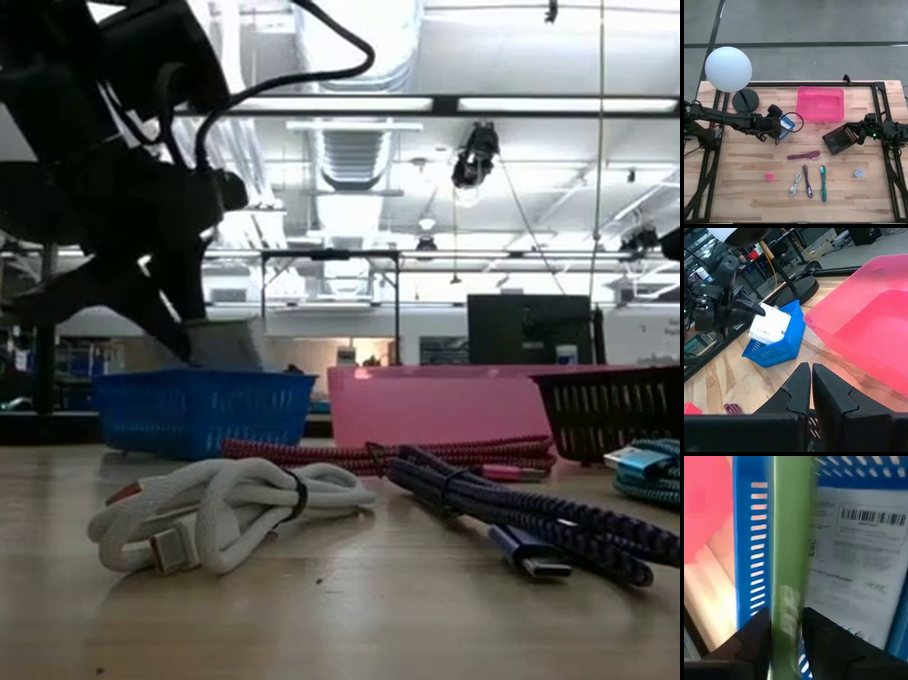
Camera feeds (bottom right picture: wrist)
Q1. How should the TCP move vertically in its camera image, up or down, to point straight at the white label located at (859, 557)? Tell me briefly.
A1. Needs to go up.

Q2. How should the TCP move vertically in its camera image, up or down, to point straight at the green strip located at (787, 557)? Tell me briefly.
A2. Needs to go up.

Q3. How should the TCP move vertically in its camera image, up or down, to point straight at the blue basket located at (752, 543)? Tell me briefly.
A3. Needs to go up.

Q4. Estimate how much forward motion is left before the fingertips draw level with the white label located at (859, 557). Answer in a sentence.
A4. The white label located at (859, 557) is 0.046m ahead.

